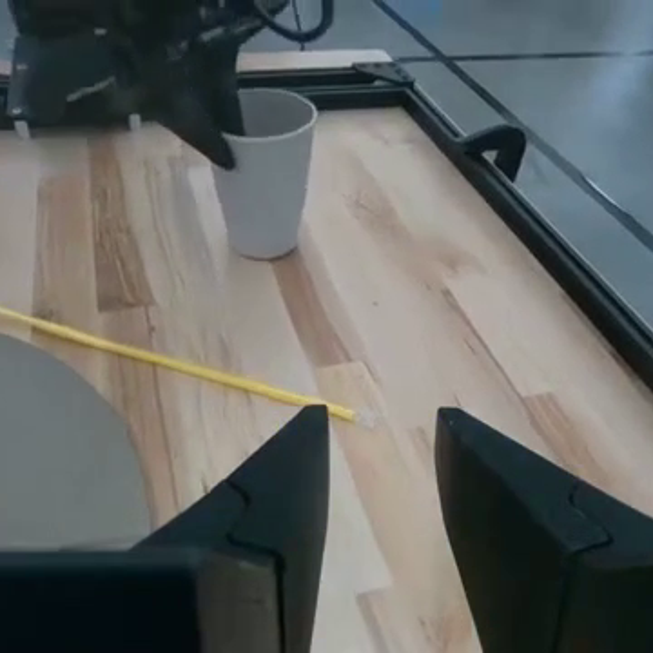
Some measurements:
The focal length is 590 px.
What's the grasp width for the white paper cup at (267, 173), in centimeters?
5.6
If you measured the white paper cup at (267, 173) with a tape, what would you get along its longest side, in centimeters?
12.6
